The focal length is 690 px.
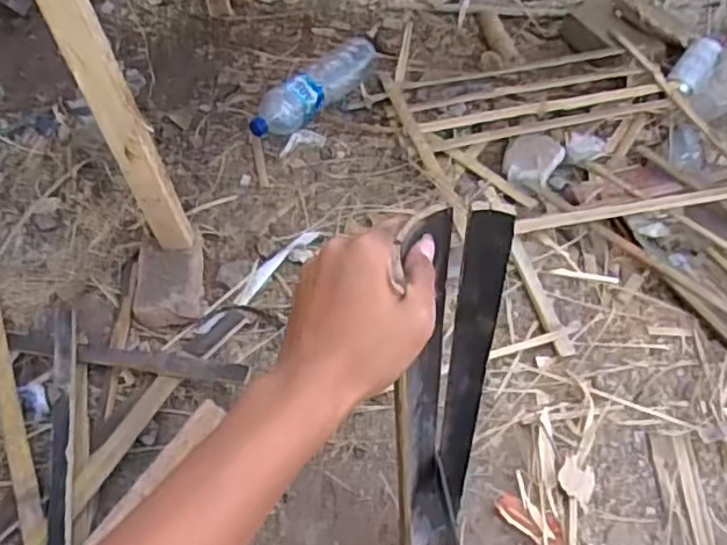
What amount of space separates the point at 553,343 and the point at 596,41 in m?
0.708

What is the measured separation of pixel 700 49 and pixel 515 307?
685 mm

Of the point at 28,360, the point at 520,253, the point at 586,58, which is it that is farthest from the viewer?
the point at 586,58

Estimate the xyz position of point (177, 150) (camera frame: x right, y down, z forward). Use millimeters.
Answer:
(-340, -224, 1245)

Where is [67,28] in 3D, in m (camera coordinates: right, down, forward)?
(-0.338, -0.279, 0.769)

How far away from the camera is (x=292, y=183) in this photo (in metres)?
1.204

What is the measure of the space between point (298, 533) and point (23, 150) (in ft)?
2.840

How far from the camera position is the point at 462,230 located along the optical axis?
1.128 meters

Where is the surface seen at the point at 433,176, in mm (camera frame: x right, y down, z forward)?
(113, -157, 1142)

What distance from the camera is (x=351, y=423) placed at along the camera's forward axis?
34.97 inches

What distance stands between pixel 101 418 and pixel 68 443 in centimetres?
7.4

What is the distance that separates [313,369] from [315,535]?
50.1cm

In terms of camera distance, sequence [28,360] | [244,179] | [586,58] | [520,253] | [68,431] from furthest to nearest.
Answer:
1. [586,58]
2. [244,179]
3. [520,253]
4. [28,360]
5. [68,431]

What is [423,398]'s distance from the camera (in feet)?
1.840

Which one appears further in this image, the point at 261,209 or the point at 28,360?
the point at 261,209

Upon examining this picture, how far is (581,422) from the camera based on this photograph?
2.887 ft

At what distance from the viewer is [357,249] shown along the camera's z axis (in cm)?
39.3

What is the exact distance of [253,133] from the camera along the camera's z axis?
4.086ft

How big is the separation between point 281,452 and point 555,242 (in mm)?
832

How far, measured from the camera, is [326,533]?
798mm

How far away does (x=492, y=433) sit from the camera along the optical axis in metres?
0.874

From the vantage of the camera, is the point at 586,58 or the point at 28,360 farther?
the point at 586,58

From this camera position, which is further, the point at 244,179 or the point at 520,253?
the point at 244,179
